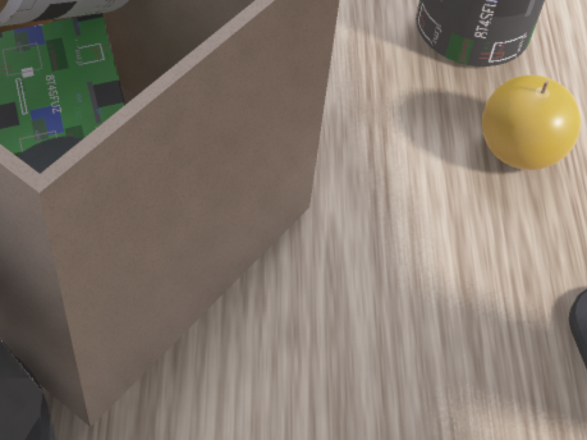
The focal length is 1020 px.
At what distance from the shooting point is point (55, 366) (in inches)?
20.94

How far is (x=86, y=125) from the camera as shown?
1.848ft

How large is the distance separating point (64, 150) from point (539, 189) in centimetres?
32.2

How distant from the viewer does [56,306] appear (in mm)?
464

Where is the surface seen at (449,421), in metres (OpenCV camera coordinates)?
(0.089, 0.115, 0.584)

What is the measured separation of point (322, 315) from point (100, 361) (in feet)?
0.493

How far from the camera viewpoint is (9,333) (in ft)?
1.804

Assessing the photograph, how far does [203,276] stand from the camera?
1.898ft

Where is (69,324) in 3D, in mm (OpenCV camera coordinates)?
(-104, 48, 472)

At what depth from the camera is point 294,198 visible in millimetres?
631

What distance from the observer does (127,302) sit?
511mm

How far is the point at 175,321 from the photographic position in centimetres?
58.2
